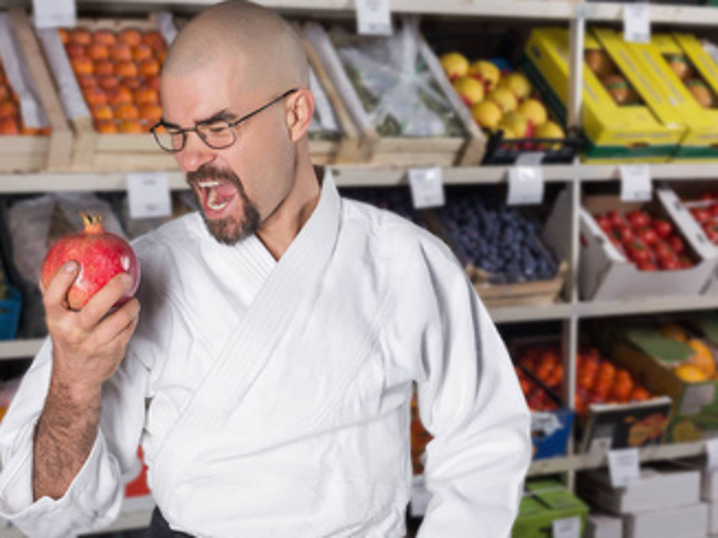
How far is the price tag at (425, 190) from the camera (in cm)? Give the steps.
Endpoints: (425, 167), (425, 209)
True span ≈ 12.1 cm
Span in pixels = 209 - 167 = 42 px
Focal length ≈ 1130 px
Depth = focal length · true span / span in pixels = 1130 · 12.1 / 42 = 325.5 cm
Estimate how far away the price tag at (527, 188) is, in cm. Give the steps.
Endpoints: (525, 165), (525, 205)
True span ≈ 12.0 cm
Span in pixels = 205 - 165 = 40 px
Depth = focal length · true span / span in pixels = 1130 · 12.0 / 40 = 339.0 cm
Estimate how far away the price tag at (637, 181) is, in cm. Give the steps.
Endpoints: (635, 164), (635, 202)
True span ≈ 12.1 cm
Span in pixels = 202 - 164 = 38 px
Depth = focal length · true span / span in pixels = 1130 · 12.1 / 38 = 359.8 cm
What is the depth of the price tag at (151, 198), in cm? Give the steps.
Endpoints: (148, 172), (148, 218)
True span ≈ 11.8 cm
Span in pixels = 218 - 172 = 46 px
Depth = focal length · true span / span in pixels = 1130 · 11.8 / 46 = 289.9 cm
